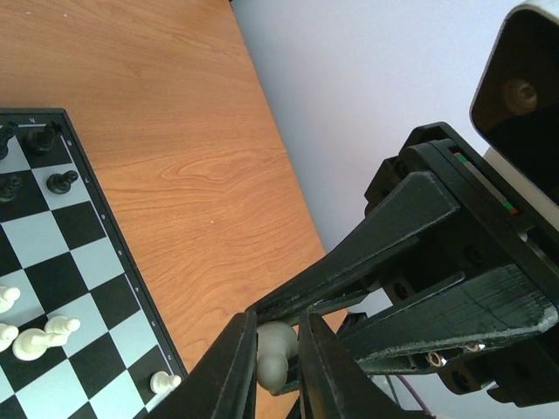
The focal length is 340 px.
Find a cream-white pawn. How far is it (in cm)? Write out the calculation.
Position in the image: (162, 381)
Edge pixels: (150, 385), (177, 376)
Size in pixels = sqrt((177 - 150)^2 + (385 - 376)^2) = 28 px
Real size ≈ 2.1 cm
Depth = focal length * real size / size in pixels = 340 * 2.1 / 28 = 25.5 cm
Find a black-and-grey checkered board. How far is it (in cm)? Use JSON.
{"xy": [65, 255], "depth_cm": 23.9}
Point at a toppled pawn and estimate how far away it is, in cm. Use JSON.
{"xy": [58, 183], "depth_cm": 24.2}
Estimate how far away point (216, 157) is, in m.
0.451
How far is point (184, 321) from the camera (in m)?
0.327
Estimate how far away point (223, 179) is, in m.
0.450
